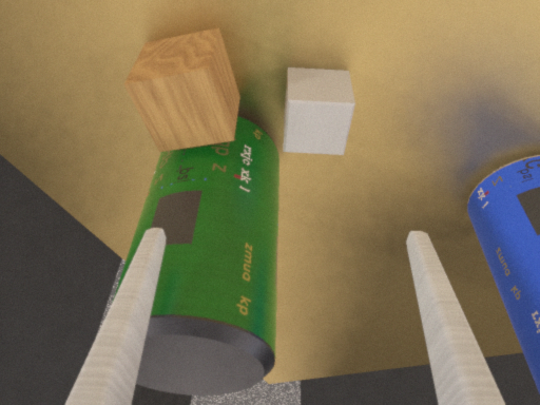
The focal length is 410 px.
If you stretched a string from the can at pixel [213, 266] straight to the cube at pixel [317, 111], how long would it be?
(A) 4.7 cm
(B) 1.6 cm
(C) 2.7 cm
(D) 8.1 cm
D
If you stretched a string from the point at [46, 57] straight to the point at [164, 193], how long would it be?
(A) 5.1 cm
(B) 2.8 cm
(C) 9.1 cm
C
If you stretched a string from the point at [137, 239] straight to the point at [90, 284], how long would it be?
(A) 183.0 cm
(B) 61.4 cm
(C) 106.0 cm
B
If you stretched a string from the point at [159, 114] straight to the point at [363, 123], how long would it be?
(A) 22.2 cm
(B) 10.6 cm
B
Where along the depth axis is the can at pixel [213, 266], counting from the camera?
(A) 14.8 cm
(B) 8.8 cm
A
